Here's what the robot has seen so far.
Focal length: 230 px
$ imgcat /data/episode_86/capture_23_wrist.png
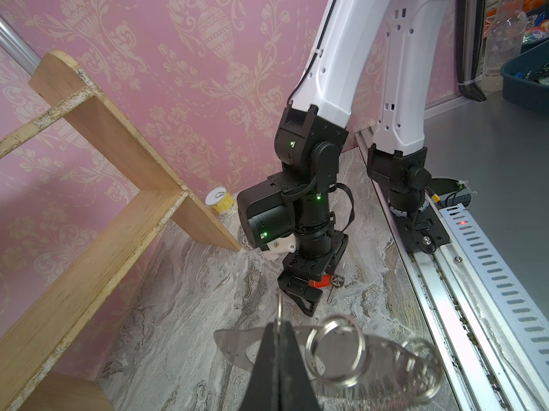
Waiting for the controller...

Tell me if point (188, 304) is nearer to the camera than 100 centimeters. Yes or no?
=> yes
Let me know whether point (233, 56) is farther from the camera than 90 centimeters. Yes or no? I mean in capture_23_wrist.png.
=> no
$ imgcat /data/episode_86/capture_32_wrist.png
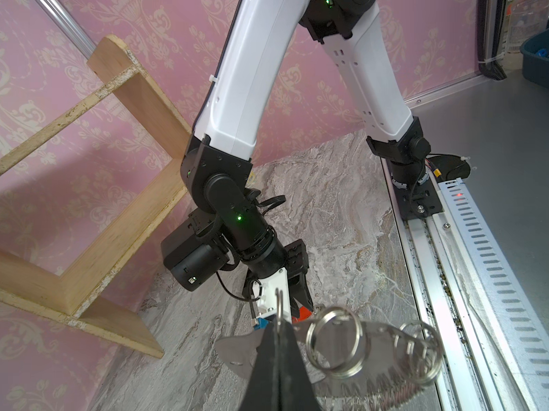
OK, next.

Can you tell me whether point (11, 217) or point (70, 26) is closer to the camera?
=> Point (11, 217), it seems.
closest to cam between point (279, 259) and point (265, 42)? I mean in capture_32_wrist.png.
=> I'd say point (265, 42).
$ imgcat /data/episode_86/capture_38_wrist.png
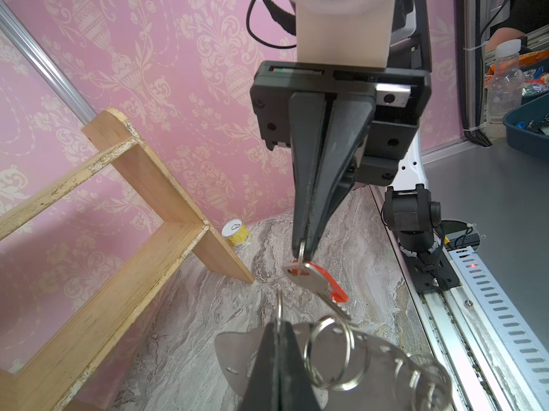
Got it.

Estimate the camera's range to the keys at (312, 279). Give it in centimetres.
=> Around 11.5 centimeters.
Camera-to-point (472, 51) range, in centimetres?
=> Somewhere near 50.7 centimeters.
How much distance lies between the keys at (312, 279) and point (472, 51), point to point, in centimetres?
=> They're about 68.6 centimeters apart.
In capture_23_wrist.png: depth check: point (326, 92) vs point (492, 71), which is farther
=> Point (492, 71) is farther.
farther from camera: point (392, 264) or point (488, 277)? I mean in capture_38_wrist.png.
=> I think point (392, 264).
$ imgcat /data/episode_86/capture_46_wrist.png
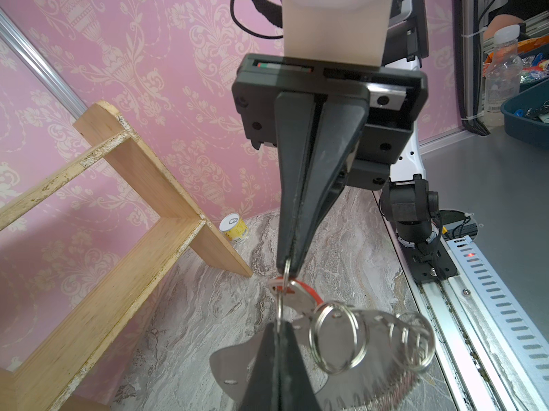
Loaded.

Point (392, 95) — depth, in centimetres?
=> Roughly 11.6 centimeters.
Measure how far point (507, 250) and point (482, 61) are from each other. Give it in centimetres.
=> Straight line: 42.5 centimeters.
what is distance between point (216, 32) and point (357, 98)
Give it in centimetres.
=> They're about 61.0 centimeters apart.
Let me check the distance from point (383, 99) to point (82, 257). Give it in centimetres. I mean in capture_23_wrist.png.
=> The distance is about 62.9 centimeters.
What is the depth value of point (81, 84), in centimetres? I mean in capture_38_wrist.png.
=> 68.0 centimeters or so.
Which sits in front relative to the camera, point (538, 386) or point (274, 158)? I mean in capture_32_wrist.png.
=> point (538, 386)
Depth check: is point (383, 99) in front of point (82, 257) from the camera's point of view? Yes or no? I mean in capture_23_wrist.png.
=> yes
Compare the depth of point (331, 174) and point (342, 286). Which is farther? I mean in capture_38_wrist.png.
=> It would be point (342, 286).
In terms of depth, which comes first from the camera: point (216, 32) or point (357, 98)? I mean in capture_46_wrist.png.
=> Point (357, 98) is closer to the camera.
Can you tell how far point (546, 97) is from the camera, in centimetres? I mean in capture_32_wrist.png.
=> Roughly 45.5 centimeters.
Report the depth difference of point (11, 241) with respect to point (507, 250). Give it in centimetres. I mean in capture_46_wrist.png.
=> The gap is 13.0 centimeters.
